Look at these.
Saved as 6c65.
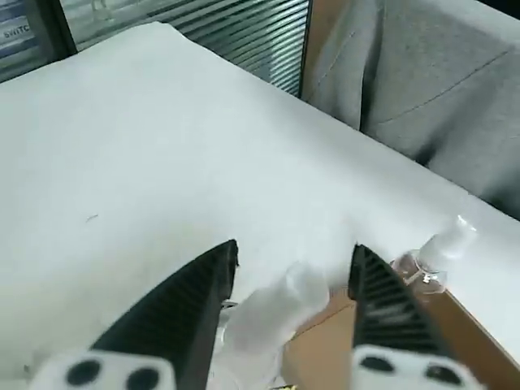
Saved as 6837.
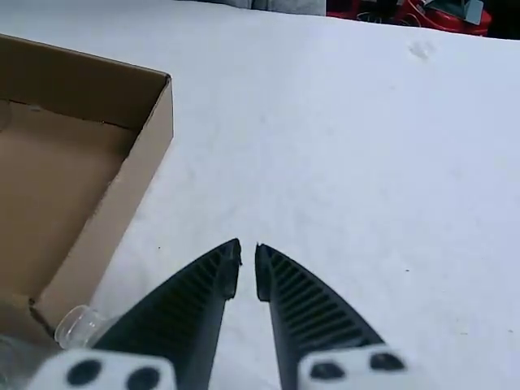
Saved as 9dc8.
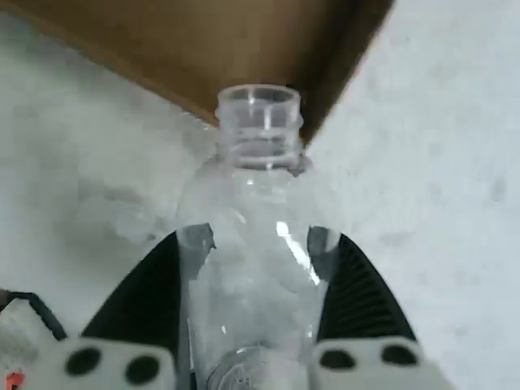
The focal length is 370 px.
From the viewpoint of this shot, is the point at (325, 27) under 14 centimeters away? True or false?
False.
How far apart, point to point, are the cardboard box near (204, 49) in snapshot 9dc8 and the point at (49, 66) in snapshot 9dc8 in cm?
Around 8.8 centimeters.
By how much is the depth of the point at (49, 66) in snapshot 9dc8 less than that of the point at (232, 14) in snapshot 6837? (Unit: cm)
19.0 centimeters.
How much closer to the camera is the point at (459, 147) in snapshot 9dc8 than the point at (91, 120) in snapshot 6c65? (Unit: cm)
30.7 centimeters.
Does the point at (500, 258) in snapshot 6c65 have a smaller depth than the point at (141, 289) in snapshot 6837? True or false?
False.
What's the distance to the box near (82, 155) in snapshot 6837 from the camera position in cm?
Around 23.9 centimeters.
